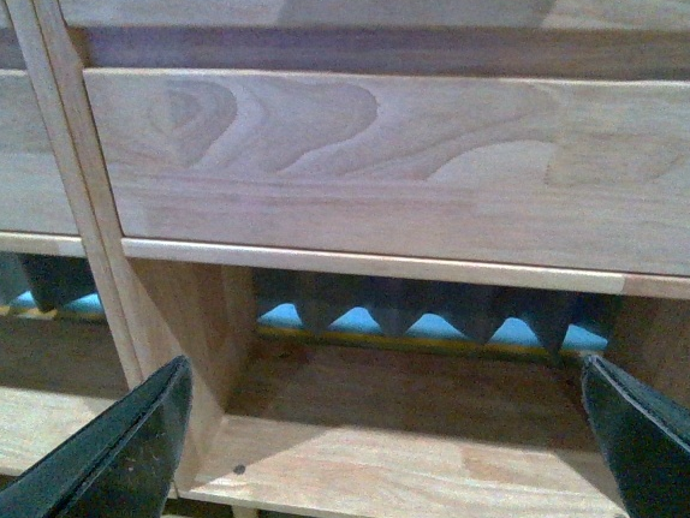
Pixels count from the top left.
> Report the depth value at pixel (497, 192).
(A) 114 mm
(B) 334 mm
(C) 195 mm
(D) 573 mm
(B) 334 mm
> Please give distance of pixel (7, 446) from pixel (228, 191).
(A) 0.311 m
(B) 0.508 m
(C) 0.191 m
(B) 0.508 m
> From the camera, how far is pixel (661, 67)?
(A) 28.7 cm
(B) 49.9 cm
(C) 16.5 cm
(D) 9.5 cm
(A) 28.7 cm
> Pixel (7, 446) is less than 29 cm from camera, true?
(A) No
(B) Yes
(A) No
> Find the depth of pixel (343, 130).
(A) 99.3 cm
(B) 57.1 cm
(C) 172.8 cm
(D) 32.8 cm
(D) 32.8 cm
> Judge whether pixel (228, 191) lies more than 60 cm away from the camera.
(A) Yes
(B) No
(B) No
